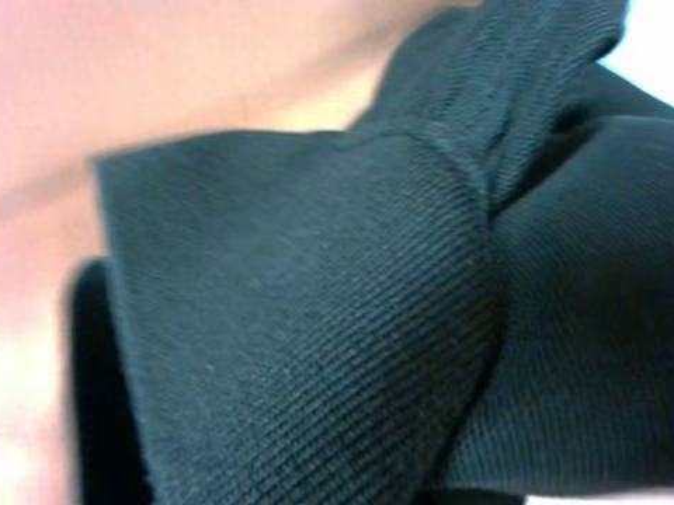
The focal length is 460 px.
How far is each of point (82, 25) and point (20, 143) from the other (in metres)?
0.234

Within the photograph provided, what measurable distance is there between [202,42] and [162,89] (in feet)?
0.273

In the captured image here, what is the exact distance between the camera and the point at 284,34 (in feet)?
1.301

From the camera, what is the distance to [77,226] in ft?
2.121

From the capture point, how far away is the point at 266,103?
510 millimetres

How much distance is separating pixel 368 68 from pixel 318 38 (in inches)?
2.98

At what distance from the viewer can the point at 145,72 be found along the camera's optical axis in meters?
0.408

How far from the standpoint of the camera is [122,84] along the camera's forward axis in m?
0.421

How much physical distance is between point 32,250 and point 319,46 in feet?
1.854

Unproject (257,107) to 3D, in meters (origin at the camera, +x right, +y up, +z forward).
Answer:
(-0.091, 0.166, 0.516)

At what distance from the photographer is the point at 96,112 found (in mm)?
463

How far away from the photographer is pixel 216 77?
0.441m

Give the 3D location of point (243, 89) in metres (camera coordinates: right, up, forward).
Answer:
(-0.098, 0.171, 0.471)

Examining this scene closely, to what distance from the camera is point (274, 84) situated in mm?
477

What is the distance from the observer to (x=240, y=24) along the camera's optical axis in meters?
0.372

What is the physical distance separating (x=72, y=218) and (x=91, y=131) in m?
0.214

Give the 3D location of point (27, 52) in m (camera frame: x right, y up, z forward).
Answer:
(-0.250, 0.162, 0.351)
